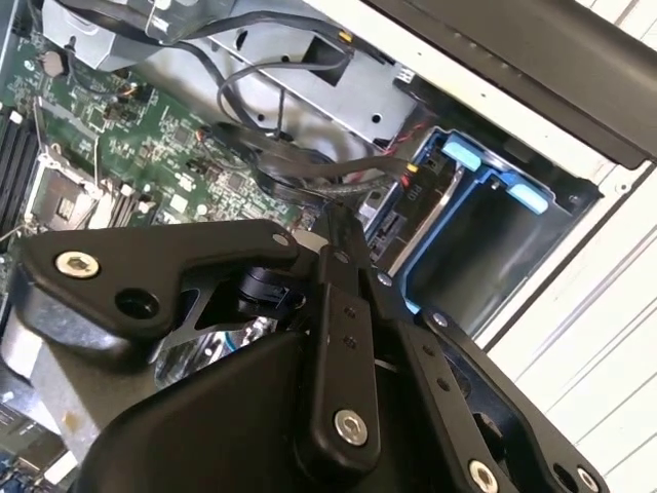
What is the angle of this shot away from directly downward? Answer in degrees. 19°
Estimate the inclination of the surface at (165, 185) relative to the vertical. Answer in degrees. 88°
